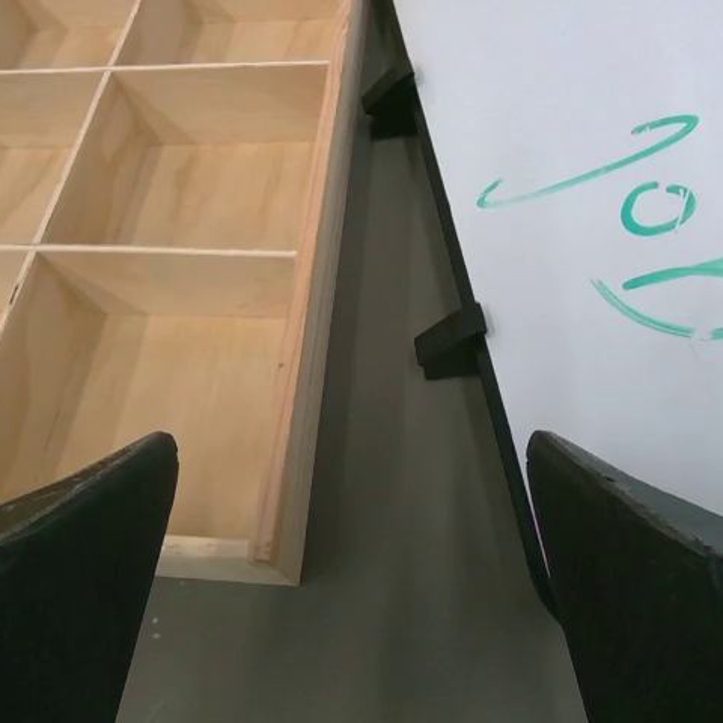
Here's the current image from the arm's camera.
Compared with the jaws, the whiteboard near (607, 181) is off to the right.
